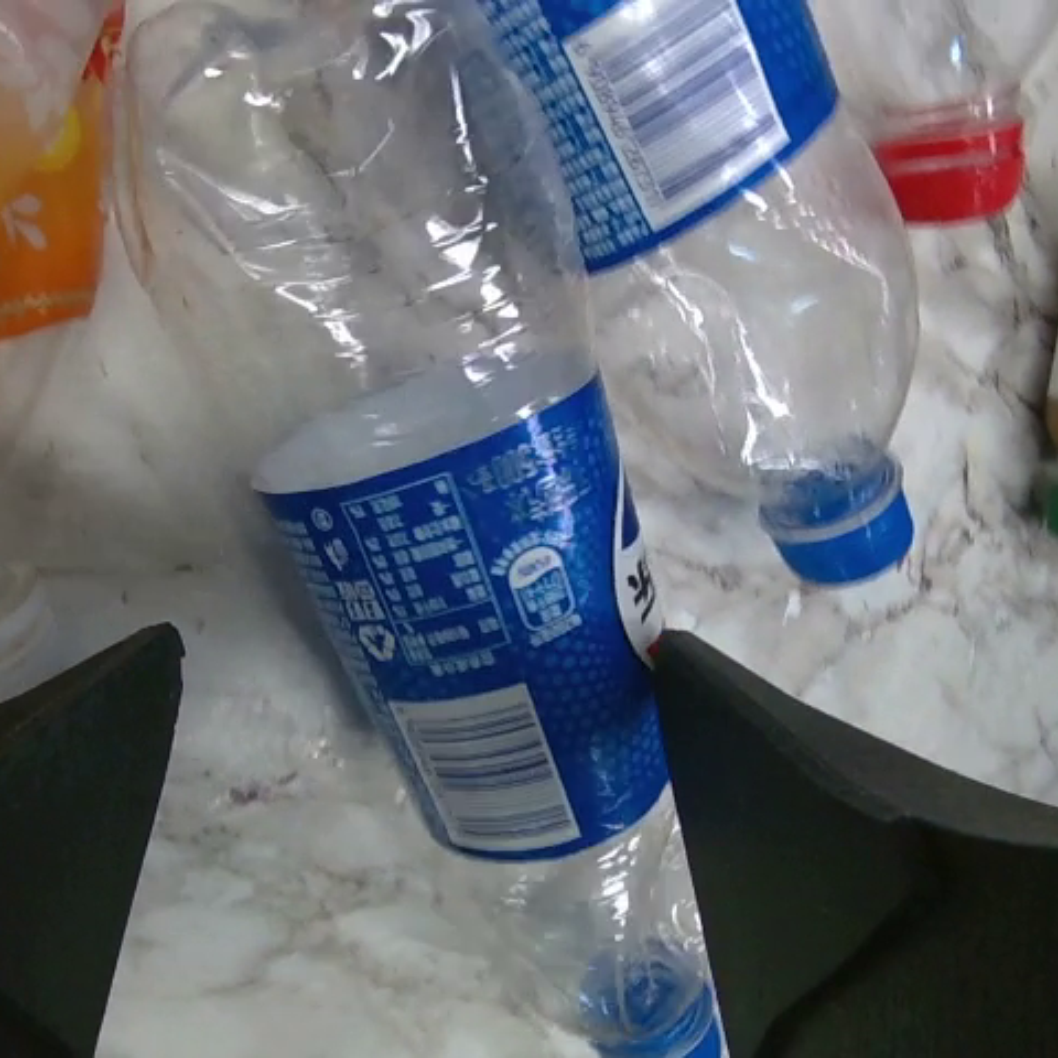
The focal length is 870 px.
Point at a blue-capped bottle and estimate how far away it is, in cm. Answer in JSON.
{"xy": [743, 241], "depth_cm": 14.4}
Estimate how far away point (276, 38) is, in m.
0.15
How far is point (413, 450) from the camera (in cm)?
12.8
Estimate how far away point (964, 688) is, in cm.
28.9
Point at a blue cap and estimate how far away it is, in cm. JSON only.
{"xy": [840, 527], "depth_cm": 18.7}
